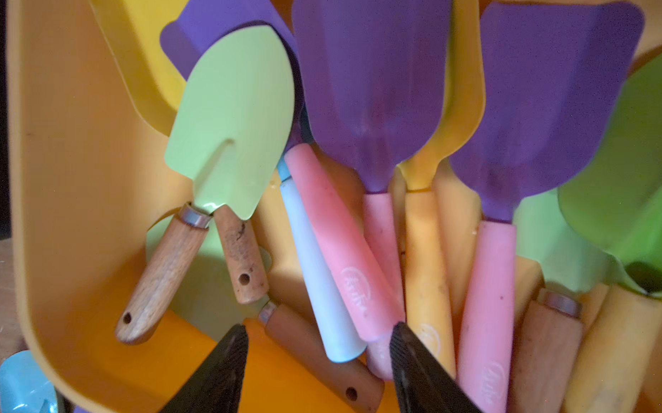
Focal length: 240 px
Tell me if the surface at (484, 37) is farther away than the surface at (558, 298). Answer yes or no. No.
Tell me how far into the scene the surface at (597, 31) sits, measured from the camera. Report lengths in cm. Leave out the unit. 10.6
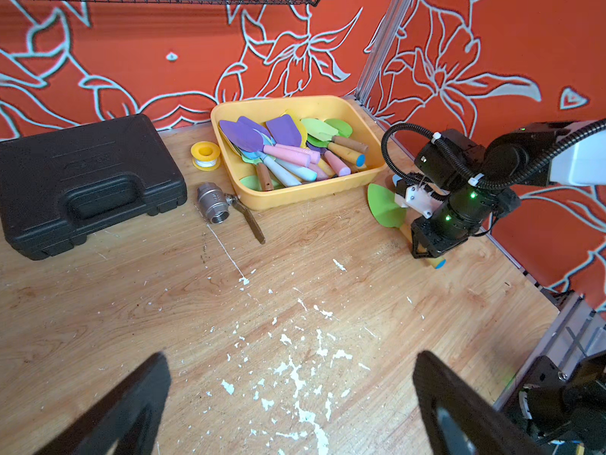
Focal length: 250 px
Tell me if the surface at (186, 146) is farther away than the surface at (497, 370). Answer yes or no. Yes.
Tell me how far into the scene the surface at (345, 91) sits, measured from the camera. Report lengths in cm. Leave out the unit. 82.4
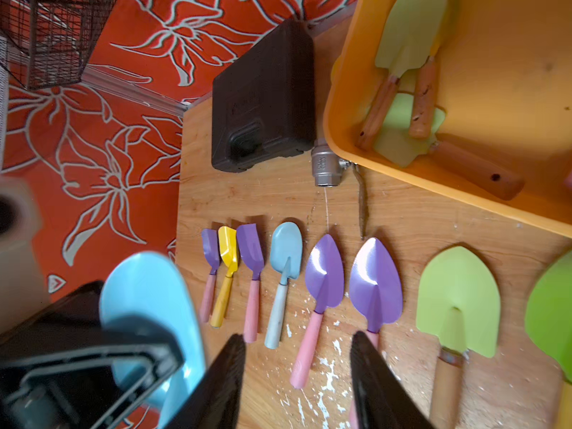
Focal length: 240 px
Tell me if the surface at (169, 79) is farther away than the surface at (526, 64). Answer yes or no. Yes.
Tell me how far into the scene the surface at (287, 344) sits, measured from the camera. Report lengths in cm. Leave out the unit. 41.9
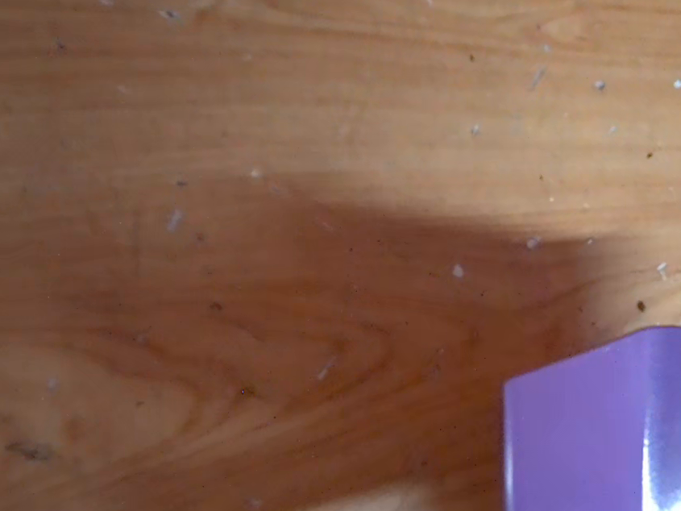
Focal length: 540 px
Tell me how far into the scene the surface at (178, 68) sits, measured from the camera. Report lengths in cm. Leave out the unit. 11.2
